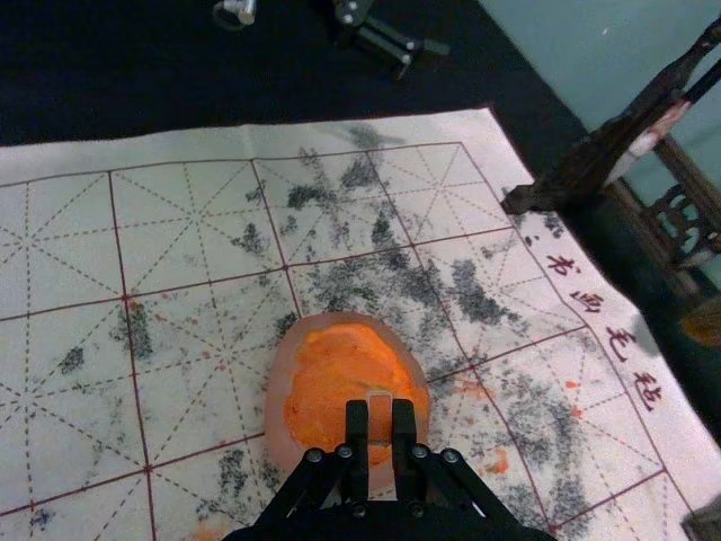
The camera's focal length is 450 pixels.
<question>How far is it from the orange ink @ (344,378) over to the block @ (380,420)?
A: 10.3 centimeters
B: 22.7 centimeters</question>
<answer>A</answer>
<question>How far into the scene is the surface at (41,470), counting from the camera?
A: 20.9 centimeters
B: 36.1 centimeters
C: 62.3 centimeters
D: 107.6 centimeters</question>
<answer>A</answer>
<question>Depth estimate for the block @ (380,420), please.
A: 7.8 centimeters
B: 15.1 centimeters</question>
<answer>B</answer>
